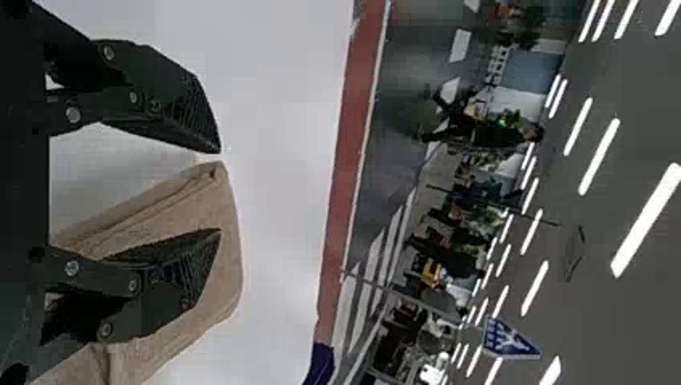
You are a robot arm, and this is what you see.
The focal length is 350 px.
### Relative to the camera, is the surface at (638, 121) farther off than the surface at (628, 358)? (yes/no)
yes

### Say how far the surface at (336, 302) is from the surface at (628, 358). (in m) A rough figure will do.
Somewhere around 2.8 m.

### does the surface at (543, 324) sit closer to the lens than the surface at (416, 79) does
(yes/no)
no

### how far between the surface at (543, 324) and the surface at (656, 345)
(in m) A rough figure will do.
My estimate is 2.8 m.

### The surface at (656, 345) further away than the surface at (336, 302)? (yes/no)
no

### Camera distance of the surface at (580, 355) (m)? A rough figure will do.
About 4.0 m from the camera.

